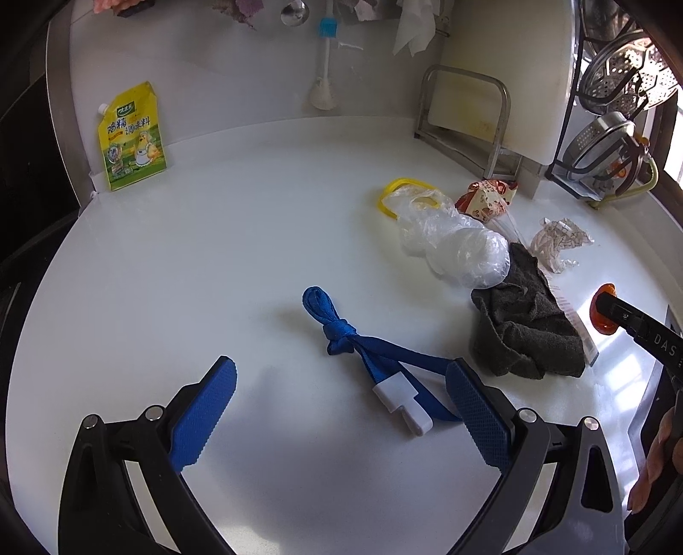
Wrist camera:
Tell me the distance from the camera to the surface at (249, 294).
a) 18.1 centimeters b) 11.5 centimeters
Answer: a) 18.1 centimeters
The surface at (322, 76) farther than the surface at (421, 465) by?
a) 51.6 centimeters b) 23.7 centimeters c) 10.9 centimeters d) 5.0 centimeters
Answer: b) 23.7 centimeters
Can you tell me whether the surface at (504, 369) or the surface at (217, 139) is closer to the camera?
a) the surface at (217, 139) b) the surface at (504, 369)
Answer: b) the surface at (504, 369)
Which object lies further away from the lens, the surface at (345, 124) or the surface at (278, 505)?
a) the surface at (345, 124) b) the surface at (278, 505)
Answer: a) the surface at (345, 124)
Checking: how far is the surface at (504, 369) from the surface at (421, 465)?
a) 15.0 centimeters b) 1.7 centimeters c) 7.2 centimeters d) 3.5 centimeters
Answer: c) 7.2 centimeters
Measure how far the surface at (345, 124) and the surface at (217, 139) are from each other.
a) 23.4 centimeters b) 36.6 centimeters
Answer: a) 23.4 centimeters
